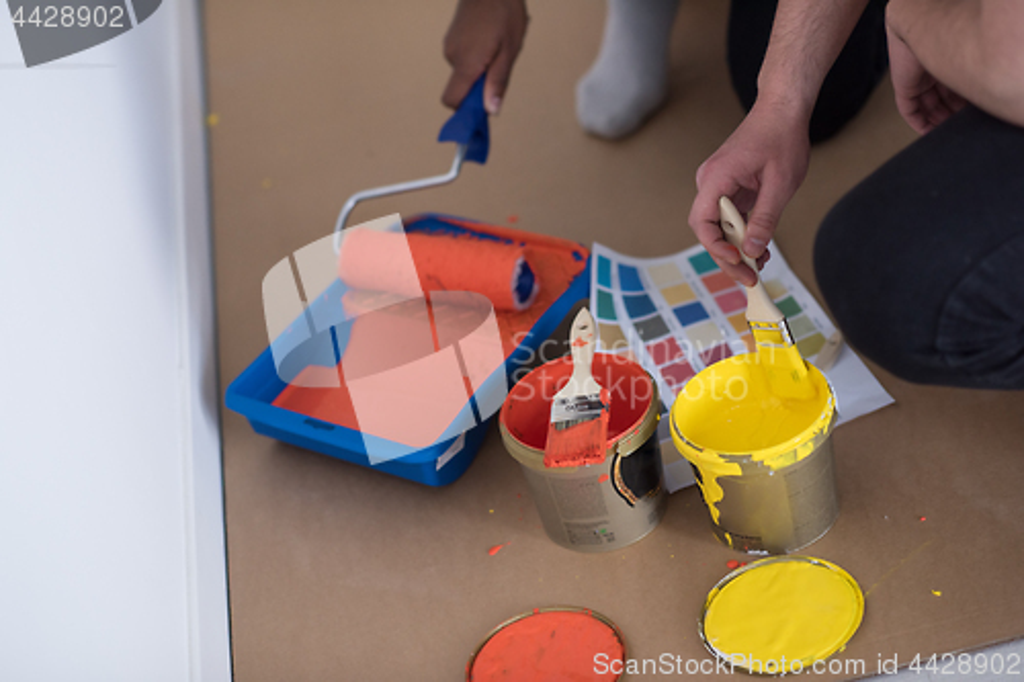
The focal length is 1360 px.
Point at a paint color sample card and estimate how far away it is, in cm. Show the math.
Position in the image: (709, 328)
Edges: (590, 293), (891, 398)
Apparent size = √((891 − 590)² + (398 − 293)²) = 319 px
Real size ≈ 28.6 cm
Depth = focal length × real size ÷ apparent size = 1360 × 28.6 ÷ 319 = 121.9 cm
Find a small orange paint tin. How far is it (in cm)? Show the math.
Position in the image: (603, 484)
Edges: (562, 359), (619, 547)
Apparent size = √((619 − 562)² + (547 − 359)²) = 196 px
Real size ≈ 14.9 cm
Depth = focal length × real size ÷ apparent size = 1360 × 14.9 ÷ 196 = 103.4 cm
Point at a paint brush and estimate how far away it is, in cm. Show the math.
Position in the image: (766, 320)
Edges: (721, 197), (797, 398)
Apparent size = √((797 − 721)² + (398 − 197)²) = 215 px
Real size ≈ 15.5 cm
Depth = focal length × real size ÷ apparent size = 1360 × 15.5 ÷ 215 = 98.0 cm
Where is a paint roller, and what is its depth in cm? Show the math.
Position in the image: (439, 248)
Edges: (408, 295), (484, 74)
Apparent size = √((484 − 408)² + (295 − 74)²) = 234 px
Real size ≈ 20.8 cm
Depth = focal length × real size ÷ apparent size = 1360 × 20.8 ÷ 234 = 120.9 cm
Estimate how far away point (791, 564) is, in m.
0.989
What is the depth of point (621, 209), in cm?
138.8
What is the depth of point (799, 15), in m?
1.005
